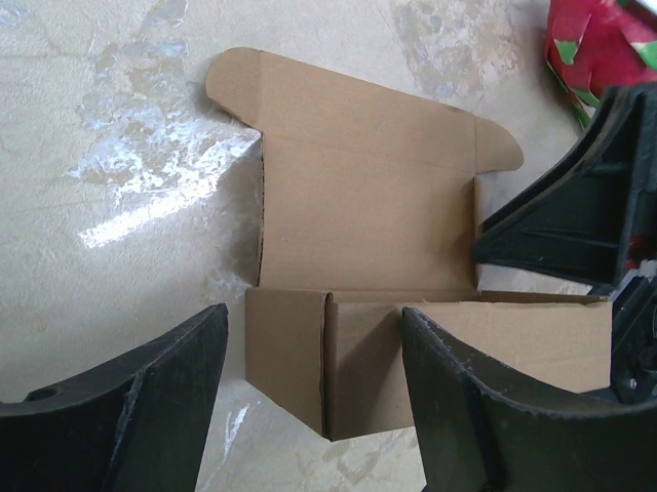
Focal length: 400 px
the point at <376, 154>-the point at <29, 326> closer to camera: The point at <29, 326>.
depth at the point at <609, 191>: 20.5 cm.
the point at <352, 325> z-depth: 13.9 cm.
